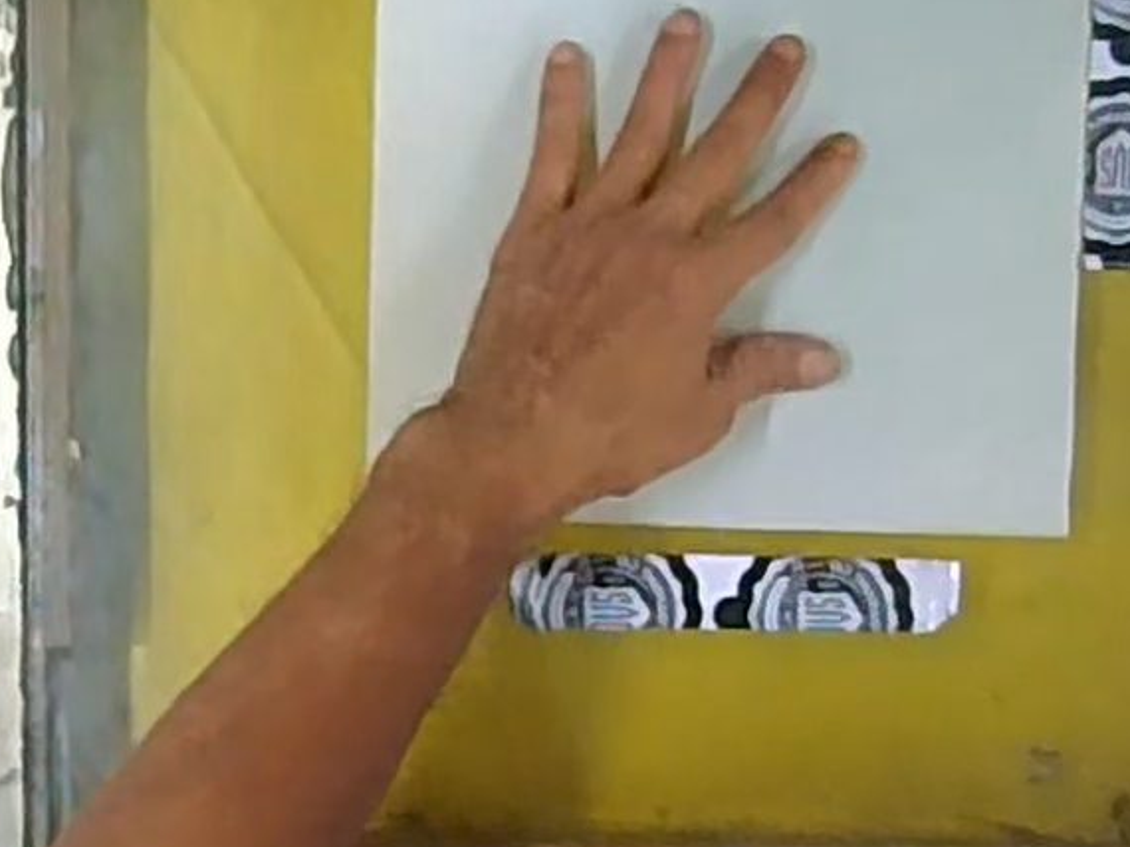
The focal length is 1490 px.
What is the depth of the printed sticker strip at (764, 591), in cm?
53.2
